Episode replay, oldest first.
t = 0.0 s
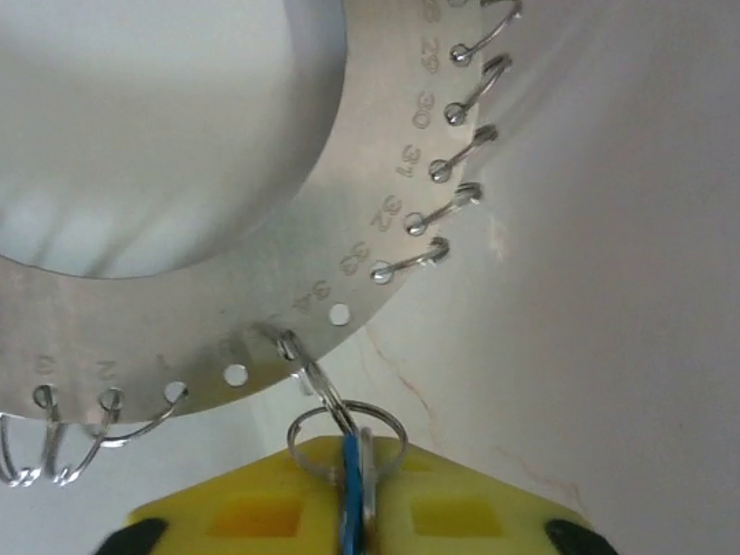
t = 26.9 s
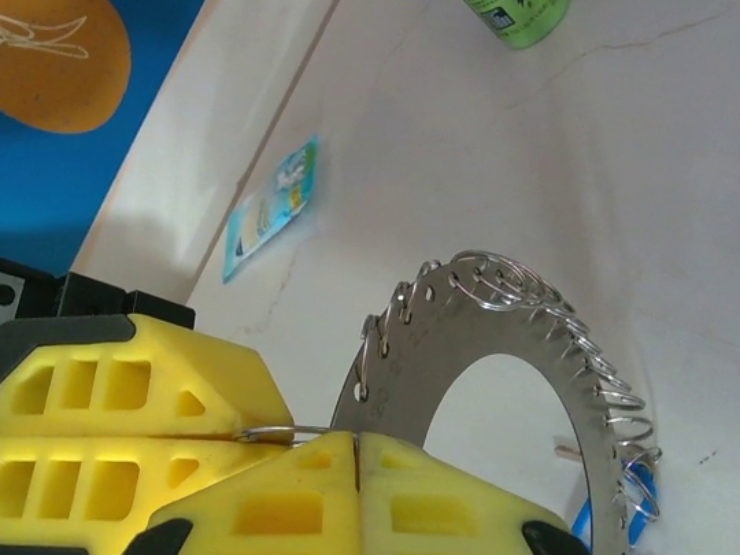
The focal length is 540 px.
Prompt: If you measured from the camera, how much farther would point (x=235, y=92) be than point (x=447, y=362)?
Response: That's about 20.4 inches.

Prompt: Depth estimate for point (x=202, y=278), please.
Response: Roughly 25.0 inches from the viewpoint.

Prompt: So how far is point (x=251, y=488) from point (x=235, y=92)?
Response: ~26.0 inches

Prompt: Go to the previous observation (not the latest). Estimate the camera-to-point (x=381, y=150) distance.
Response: The depth is 4.3 inches.

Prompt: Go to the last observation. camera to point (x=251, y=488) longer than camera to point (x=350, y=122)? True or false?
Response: false

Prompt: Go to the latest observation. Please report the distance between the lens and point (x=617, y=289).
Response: The camera is 9.8 inches from point (x=617, y=289).

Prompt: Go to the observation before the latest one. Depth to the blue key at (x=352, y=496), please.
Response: Approximately 2.7 inches.

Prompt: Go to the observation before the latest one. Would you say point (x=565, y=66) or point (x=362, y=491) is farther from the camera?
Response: That would be point (x=565, y=66).

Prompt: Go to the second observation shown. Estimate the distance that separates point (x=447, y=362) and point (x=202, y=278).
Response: The distance is about 21.4 inches.

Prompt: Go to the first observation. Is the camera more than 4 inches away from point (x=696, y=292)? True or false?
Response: true

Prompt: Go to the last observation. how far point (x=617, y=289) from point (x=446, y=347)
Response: About 5.7 inches.

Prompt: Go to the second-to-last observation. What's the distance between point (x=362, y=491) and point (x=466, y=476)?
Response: They're about 0.6 inches apart.

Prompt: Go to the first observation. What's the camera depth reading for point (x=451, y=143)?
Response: Close to 4.5 inches.

